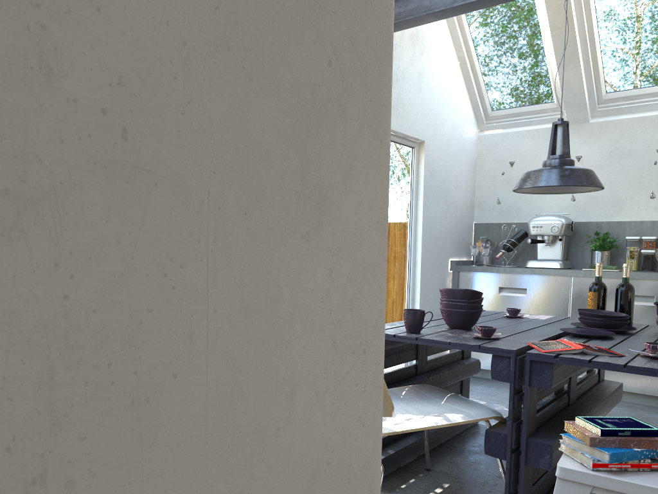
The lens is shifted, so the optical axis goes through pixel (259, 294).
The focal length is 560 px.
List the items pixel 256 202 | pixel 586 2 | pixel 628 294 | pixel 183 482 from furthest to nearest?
pixel 586 2, pixel 628 294, pixel 256 202, pixel 183 482

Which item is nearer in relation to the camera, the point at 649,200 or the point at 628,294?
the point at 628,294

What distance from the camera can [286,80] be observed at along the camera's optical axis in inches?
26.7

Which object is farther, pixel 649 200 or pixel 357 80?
pixel 649 200

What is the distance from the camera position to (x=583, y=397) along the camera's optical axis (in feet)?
9.65

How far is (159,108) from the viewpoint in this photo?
1.77ft

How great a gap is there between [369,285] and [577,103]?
16.9 feet

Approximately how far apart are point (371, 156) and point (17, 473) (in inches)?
24.8

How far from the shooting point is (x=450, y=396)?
2666 mm

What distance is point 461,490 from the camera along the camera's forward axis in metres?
2.80

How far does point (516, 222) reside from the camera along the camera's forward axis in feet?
18.0

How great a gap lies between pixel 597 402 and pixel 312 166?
2.79 m

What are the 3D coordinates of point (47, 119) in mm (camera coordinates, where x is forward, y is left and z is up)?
(458, 171, 142)

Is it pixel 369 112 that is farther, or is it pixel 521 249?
pixel 521 249

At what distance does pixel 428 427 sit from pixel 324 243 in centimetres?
179

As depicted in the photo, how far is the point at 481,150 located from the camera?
18.6 feet

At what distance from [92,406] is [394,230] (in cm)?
443

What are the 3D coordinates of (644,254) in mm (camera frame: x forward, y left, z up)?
(4694, -3221, 339)

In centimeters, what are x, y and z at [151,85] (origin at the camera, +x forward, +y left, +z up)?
(53, 10, 20)

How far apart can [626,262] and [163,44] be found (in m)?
5.32

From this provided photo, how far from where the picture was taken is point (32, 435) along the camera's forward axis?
1.53 feet

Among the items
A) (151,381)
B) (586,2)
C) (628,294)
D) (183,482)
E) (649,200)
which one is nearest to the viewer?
(151,381)

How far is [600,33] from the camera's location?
181 inches
